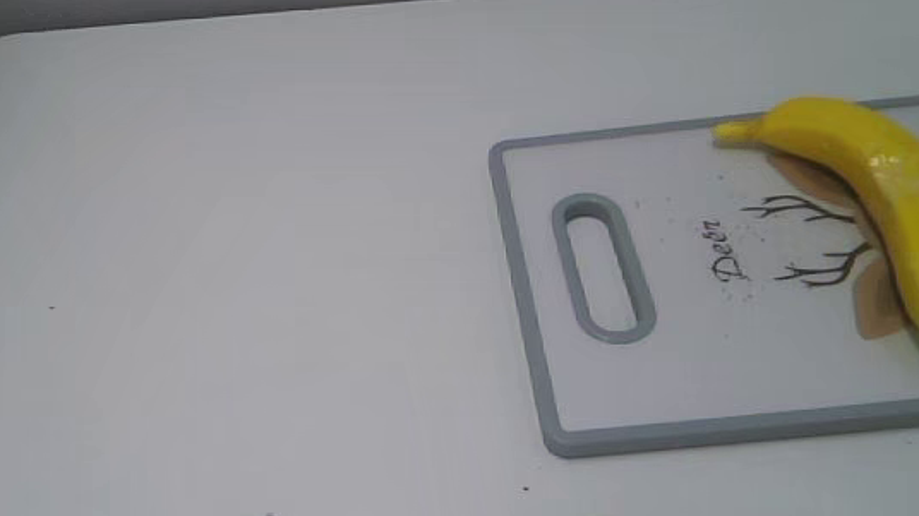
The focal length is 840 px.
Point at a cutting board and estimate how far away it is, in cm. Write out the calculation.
Location: (684, 278)
Edge pixels: (516, 304), (884, 264)
Size in pixels = sqrt((884 - 516)^2 + (304 - 264)^2) = 370 px
Physical size: about 18.9 cm
Depth = focal length * physical size / size in pixels = 840 * 18.9 / 370 = 42.9 cm
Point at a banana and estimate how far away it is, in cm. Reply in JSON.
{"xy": [906, 191], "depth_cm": 42.8}
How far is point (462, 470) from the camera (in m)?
0.389
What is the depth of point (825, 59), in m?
0.557
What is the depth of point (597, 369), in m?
0.412
